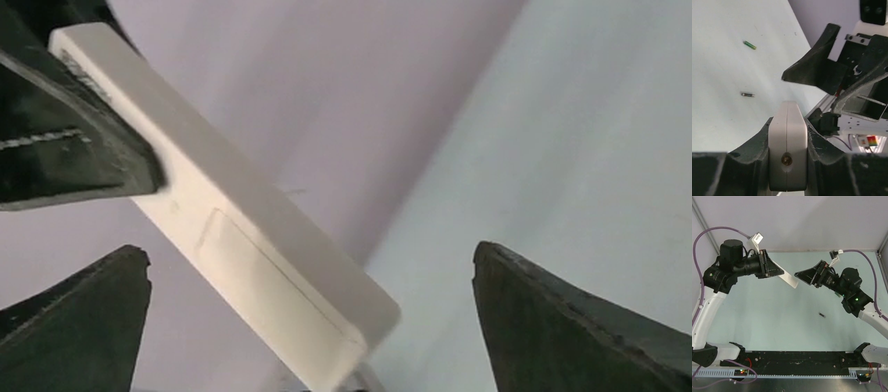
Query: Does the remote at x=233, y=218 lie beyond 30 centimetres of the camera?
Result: no
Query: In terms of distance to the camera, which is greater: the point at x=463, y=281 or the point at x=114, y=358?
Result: That's the point at x=463, y=281.
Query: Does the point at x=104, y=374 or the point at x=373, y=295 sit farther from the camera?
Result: The point at x=373, y=295, it's more distant.
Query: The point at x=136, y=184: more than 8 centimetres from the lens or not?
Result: yes
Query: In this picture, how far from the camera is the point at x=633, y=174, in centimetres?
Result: It's about 52.8 centimetres away.
